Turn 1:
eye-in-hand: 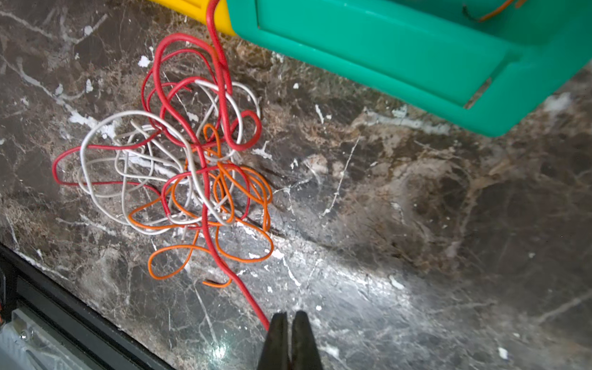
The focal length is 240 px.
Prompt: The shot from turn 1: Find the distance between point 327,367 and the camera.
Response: 15.3 centimetres

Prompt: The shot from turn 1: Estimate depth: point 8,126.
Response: 23.5 centimetres

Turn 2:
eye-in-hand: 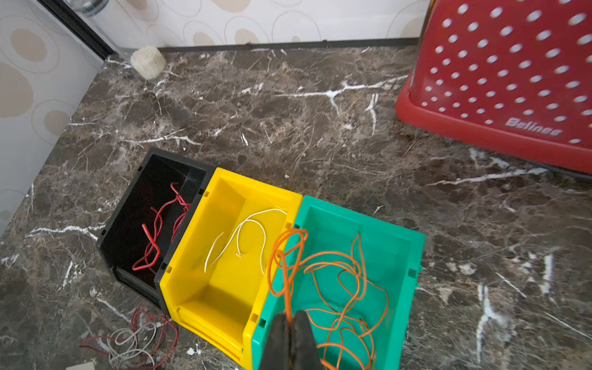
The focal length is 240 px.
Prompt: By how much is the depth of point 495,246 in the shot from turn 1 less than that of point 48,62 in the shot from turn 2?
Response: 43.2 centimetres

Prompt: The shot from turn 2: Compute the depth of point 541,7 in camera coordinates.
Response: 18.0 centimetres

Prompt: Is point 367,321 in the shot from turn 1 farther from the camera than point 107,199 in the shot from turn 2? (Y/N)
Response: N

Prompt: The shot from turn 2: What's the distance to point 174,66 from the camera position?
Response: 52.4 centimetres

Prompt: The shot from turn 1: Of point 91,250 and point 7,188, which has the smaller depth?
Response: point 91,250

